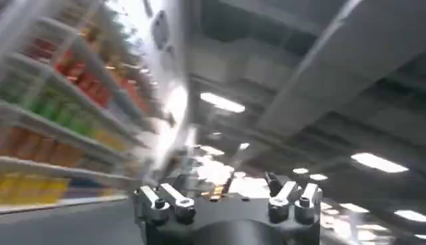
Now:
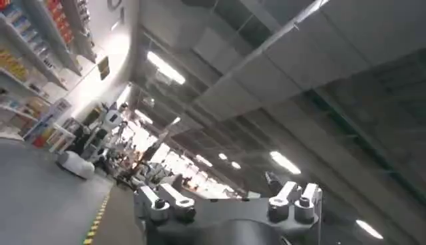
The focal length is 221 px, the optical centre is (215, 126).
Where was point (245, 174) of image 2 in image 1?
[331, 184]
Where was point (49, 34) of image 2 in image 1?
[132, 111]
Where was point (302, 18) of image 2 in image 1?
[346, 12]
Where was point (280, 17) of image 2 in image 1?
[322, 20]
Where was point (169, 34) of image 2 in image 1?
[217, 73]
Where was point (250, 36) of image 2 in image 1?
[295, 47]
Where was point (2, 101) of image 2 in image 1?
[111, 171]
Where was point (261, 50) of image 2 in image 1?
[311, 58]
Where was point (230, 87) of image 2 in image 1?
[289, 102]
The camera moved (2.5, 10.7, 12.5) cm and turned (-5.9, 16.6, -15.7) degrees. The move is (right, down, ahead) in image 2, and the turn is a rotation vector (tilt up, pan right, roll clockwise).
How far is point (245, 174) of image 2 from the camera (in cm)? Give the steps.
Match in image 1: (331, 184)
Lens distortion: small
With the camera's turn undone = (331, 184) rotated by (5.9, -16.6, 15.7) degrees = (243, 174)
Parallax in x = 243 − 245 = -2 px, too small to triangulate
Depth ≈ 939.2 cm
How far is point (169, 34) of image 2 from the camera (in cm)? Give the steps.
Match in image 1: (217, 73)
Lens distortion: small
With the camera's turn undone = (217, 73) rotated by (5.9, -16.6, 15.7) degrees = (170, 40)
Parallax in y = 40 − 34 = 6 px, too small to triangulate
Depth ≈ 606.3 cm
